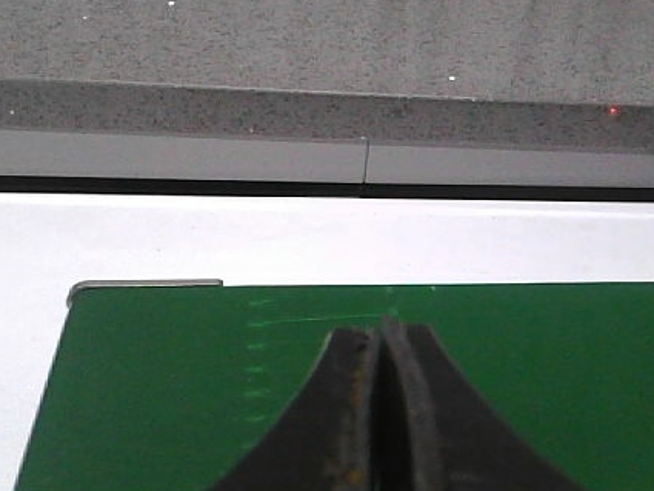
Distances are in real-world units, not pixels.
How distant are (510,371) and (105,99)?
346 millimetres

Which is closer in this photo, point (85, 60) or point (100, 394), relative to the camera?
point (100, 394)

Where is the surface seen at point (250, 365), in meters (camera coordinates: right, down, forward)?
(-0.038, 0.059, 0.381)

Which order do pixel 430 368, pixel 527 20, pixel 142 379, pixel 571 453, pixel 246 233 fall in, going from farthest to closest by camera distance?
pixel 527 20 → pixel 246 233 → pixel 142 379 → pixel 571 453 → pixel 430 368

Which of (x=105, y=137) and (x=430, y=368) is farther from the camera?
(x=105, y=137)

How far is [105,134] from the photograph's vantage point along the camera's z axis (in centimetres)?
57.6

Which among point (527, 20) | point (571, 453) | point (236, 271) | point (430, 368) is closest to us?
point (430, 368)

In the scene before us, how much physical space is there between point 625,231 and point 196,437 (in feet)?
1.312

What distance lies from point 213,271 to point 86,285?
13.0cm

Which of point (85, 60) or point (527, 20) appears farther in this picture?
point (527, 20)

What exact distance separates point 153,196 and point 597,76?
1.217 feet

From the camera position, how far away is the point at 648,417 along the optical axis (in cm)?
36.4

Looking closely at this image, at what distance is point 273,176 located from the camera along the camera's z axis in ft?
1.998

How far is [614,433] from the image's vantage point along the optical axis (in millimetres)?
356

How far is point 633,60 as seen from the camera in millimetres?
629

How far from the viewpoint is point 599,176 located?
0.620 m

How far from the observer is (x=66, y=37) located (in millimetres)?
594

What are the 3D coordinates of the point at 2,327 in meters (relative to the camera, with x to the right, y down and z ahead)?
(-0.199, 0.049, 0.485)

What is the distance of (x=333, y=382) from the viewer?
3.97 inches

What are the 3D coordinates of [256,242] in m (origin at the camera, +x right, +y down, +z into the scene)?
(-0.052, -0.002, 0.565)

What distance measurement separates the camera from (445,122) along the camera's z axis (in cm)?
57.0

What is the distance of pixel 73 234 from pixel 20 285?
2.32 inches
